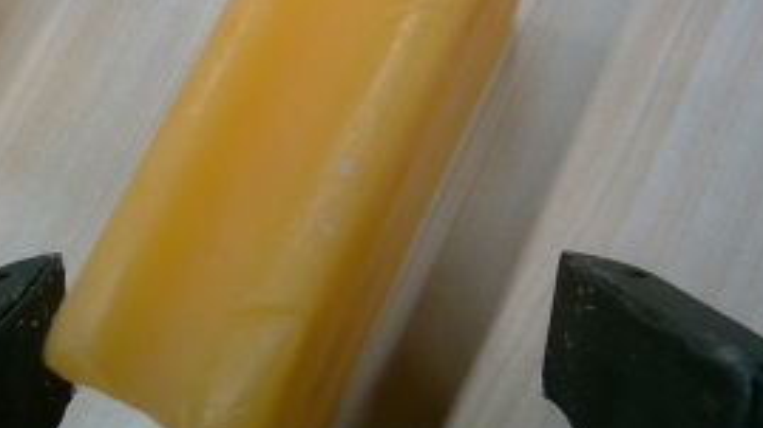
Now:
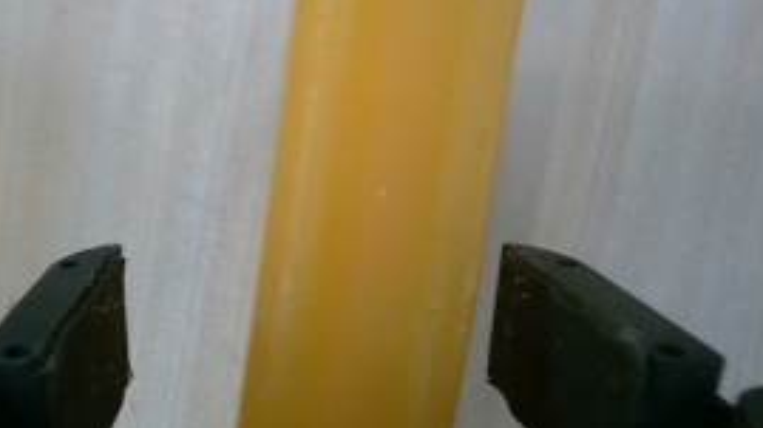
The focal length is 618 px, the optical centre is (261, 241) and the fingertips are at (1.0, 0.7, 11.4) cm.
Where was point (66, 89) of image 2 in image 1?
out of view
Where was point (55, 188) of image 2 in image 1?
[94, 48]
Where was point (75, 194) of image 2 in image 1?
[110, 56]
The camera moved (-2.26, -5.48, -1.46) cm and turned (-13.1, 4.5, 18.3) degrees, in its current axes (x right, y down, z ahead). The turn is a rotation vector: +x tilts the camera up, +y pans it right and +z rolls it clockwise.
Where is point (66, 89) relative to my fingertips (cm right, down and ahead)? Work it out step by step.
Same point in image 1: out of view, so can't triangulate
Depth: about 15.9 cm
Right of the camera = (x - centre x) * depth / focal length = (66 - 261) * 15.9 / 618 = -5.0 cm
Down from the camera = (y - centre y) * depth / focal length = (89 - 241) * 15.9 / 618 = -3.9 cm
From the fingertips = (right, down, depth) - fingertips = (-5.0, -3.9, 15.9) - (1.0, 0.7, 11.4) = (-6.0, -4.6, 4.5) cm
Is that point where the fingertips would close? no
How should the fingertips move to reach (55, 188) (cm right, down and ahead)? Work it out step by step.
Same point in image 1: (94, 48)
Lens distortion: small
Without the rotation = (94, 48) rotated by (13.1, -4.5, -18.3) degrees = (-61, -46)
Shift in y = -46 - 188 = -234 px
Pixels from centre = -46 - 241 = -287 px
Depth = (focal length * move down - pixels from centre * move ahead) / shift = (618 * (-5.48) - (-287) * (-1.46)) / (-234) = (-3386.64 - 419.02) / (-234) = -3805.66 / (-234) = 16.3 cm
Right of the camera = (x - centre x) * depth / focal length = (55 - 261) * 16.3 / 618 = -5.4 cm
Down from the camera = (y - centre y) * depth / focal length = (188 - 241) * 16.3 / 618 = -1.4 cm
From the fingertips = (right, down, depth) - fingertips = (-5.4, -1.4, 16.3) - (1.0, 0.7, 11.4) = (-6.4, -2.1, 4.9) cm
Is that point where the fingertips would close? no
